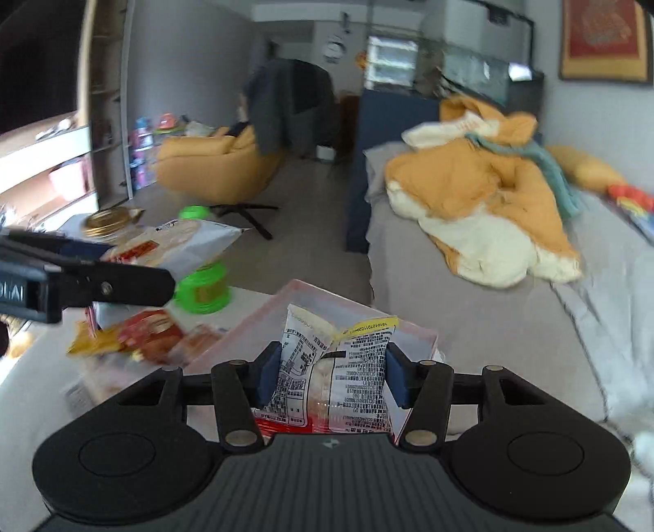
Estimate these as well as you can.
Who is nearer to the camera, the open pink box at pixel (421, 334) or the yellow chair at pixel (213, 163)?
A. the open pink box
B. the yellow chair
A

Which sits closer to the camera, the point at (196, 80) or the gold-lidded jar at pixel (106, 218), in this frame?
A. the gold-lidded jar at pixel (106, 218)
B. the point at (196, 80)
A

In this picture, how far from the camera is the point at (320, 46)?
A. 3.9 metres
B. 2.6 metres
A

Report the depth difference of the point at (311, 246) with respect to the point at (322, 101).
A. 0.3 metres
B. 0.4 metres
B

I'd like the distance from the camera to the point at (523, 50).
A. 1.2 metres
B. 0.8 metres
A

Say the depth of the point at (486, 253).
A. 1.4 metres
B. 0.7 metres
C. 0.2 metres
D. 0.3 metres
B

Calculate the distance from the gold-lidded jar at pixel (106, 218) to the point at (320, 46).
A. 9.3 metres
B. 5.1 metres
B

